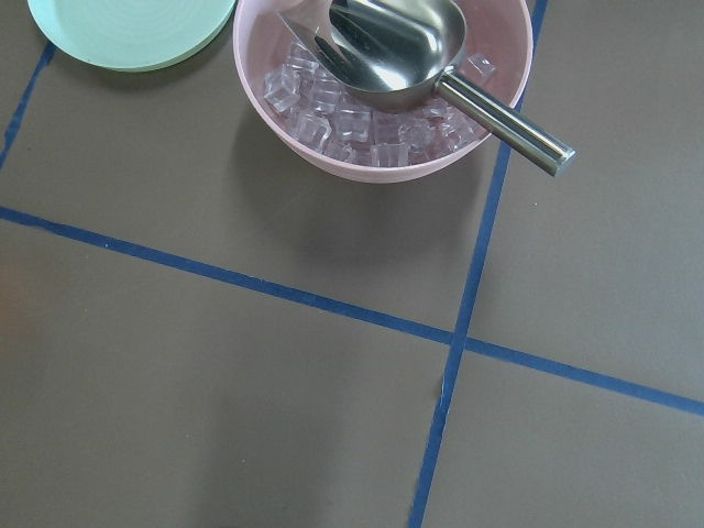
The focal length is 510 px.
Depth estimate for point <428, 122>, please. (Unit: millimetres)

approximately 373 mm

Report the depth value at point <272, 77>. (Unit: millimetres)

approximately 374 mm

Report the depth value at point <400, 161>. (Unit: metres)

approximately 0.367 m

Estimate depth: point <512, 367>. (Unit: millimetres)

approximately 392 mm

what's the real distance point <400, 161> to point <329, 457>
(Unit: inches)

approximately 8.8 in

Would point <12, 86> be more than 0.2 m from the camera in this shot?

yes

